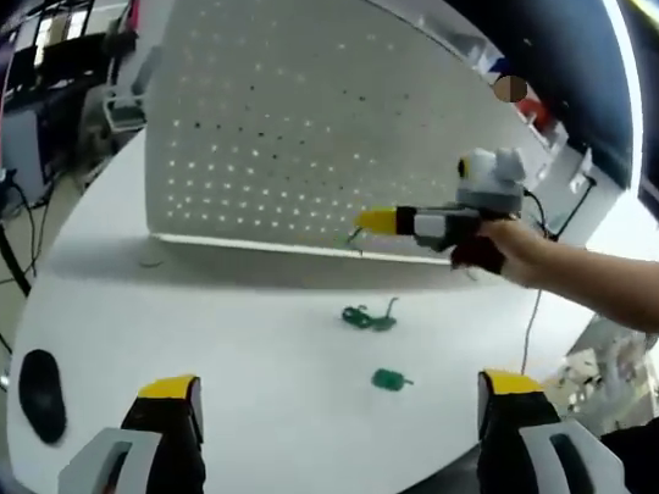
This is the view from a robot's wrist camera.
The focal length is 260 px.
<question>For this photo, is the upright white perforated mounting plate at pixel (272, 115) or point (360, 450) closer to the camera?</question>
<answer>point (360, 450)</answer>
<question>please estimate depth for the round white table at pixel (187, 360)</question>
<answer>230 mm</answer>
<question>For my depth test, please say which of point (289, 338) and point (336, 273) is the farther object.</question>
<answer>point (336, 273)</answer>
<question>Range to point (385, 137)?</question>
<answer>321 mm</answer>
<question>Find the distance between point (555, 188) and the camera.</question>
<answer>3459 mm</answer>
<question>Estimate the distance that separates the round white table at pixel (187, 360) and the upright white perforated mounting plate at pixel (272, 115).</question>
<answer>287 mm</answer>
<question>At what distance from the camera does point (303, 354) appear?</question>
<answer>292 mm</answer>
